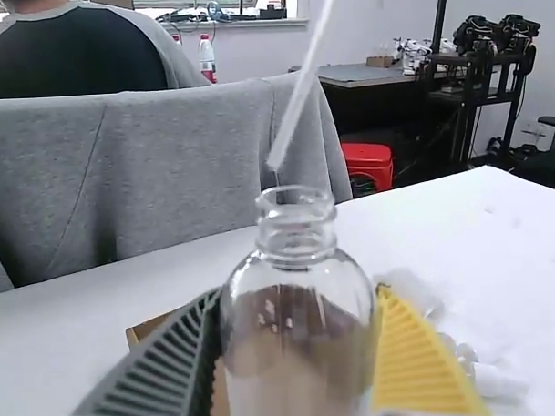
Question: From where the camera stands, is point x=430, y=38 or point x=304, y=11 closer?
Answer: The nearer to the camera, of point x=430, y=38 and point x=304, y=11, is point x=304, y=11.

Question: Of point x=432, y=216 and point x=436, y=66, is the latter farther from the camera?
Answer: Yes.

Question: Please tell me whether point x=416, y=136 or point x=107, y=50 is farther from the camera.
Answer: Depth comparison of point x=416, y=136 and point x=107, y=50: the farther is point x=416, y=136.

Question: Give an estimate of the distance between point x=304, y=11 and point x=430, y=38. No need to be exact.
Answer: The vector from point x=304, y=11 to point x=430, y=38 has a length of 0.9 m.

